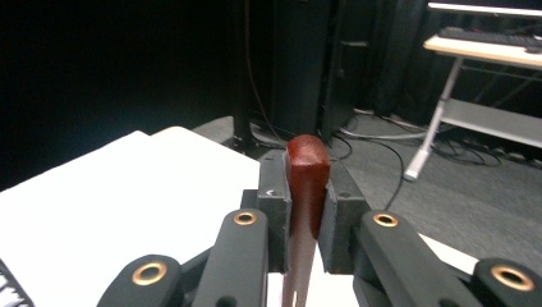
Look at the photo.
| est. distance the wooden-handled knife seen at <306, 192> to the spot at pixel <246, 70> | 5.0 ft |
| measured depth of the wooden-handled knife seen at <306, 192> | 0.3 ft |
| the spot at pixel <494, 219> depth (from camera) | 4.6 ft |
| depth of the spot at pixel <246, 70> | 5.0 ft |
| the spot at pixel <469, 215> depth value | 4.6 ft |
